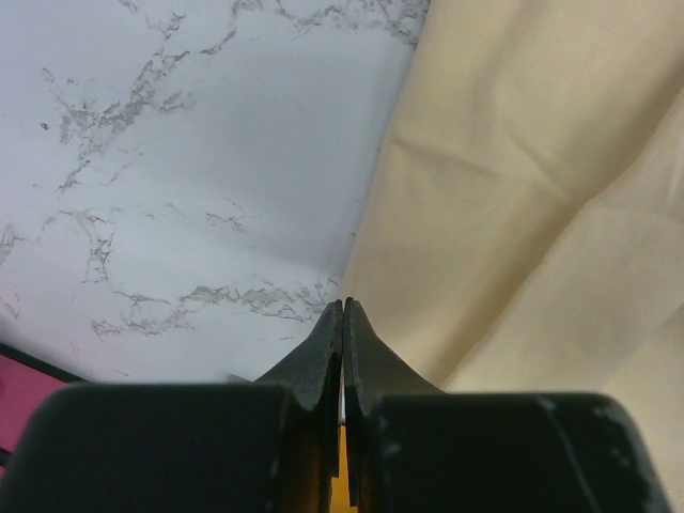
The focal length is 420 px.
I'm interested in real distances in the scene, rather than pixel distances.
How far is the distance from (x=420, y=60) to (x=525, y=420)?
0.126m

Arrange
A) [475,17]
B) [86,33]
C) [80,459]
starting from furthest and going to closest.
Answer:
[86,33] > [475,17] > [80,459]

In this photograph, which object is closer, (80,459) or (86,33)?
(80,459)

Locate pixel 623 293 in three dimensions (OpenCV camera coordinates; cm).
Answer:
(9.0, 1.1, 13.5)

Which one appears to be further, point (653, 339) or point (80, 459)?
point (653, 339)

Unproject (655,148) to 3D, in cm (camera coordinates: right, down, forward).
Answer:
(8.8, -3.1, 11.8)

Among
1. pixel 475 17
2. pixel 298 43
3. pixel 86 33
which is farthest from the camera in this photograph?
pixel 86 33

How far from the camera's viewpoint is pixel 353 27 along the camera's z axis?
0.138 meters

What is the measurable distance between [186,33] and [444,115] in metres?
0.101

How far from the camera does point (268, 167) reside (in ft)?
0.567

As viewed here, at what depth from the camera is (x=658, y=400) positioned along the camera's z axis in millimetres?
172

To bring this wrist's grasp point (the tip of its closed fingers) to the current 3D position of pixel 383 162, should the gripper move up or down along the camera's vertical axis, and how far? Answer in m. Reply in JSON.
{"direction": "up", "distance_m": 0.053}

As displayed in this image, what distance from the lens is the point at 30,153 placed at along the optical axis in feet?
0.678

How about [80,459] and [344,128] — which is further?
[344,128]

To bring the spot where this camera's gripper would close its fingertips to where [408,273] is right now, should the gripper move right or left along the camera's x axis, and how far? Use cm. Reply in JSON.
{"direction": "right", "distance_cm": 2.5}

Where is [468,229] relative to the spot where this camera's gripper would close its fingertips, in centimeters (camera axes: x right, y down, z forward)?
(4.4, -2.9, -0.1)

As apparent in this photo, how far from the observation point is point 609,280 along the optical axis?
0.135m

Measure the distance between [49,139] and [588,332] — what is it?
247 mm

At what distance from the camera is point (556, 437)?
0.031 m

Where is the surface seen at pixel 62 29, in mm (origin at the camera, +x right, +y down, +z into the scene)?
(-116, -93, 168)

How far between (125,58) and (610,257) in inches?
7.64

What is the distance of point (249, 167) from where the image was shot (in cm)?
17.5

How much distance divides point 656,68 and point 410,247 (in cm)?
9.0

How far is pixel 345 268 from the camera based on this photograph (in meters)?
0.185

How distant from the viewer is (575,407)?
0.107 feet

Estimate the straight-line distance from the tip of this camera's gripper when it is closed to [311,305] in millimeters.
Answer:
56

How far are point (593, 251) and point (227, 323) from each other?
175mm
